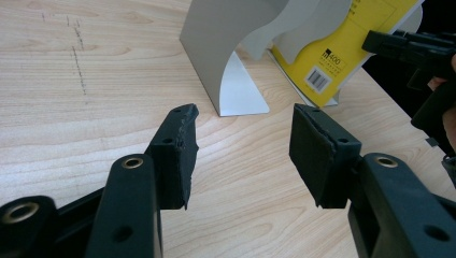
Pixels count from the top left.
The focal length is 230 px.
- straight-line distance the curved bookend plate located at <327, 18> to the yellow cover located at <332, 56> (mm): 52
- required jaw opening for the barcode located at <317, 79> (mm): 31
